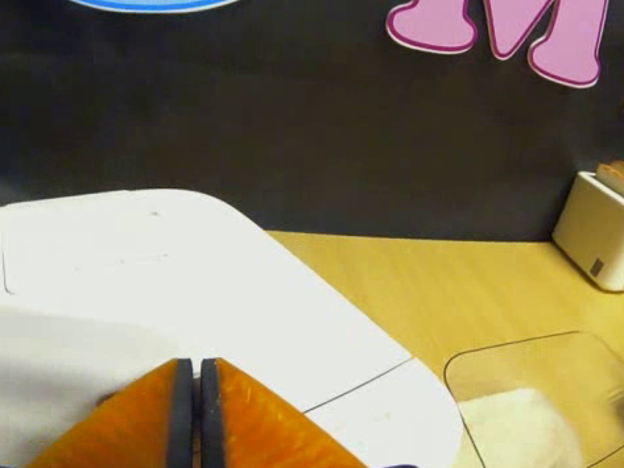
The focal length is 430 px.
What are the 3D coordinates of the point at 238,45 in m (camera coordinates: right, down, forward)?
(-0.068, -0.222, 0.392)

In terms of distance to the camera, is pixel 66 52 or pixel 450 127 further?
pixel 450 127

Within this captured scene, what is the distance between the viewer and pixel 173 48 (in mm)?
379

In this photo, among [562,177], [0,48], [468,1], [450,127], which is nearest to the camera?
[0,48]

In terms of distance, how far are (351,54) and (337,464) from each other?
441mm

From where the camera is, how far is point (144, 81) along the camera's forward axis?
1.309 feet

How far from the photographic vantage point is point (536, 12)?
1.306 feet

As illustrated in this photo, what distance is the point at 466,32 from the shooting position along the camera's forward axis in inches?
16.35

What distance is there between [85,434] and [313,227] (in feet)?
1.739

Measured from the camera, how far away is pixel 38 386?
127mm

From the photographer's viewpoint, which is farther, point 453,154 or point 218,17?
point 453,154

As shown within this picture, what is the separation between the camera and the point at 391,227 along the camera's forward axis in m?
0.641

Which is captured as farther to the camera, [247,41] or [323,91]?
[323,91]

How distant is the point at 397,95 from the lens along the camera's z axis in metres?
0.472

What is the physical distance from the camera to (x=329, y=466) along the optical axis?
3.28 inches

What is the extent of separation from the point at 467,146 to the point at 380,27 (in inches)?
9.24

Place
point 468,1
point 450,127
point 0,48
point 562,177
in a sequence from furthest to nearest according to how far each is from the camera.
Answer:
point 562,177
point 450,127
point 468,1
point 0,48

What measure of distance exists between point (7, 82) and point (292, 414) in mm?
481

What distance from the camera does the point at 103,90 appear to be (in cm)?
39.5

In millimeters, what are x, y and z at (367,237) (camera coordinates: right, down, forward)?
(93, 9, 701)

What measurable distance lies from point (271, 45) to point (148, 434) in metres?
0.418

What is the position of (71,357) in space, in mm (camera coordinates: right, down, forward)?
(-95, 62, 147)

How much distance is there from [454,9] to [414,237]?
0.417 meters
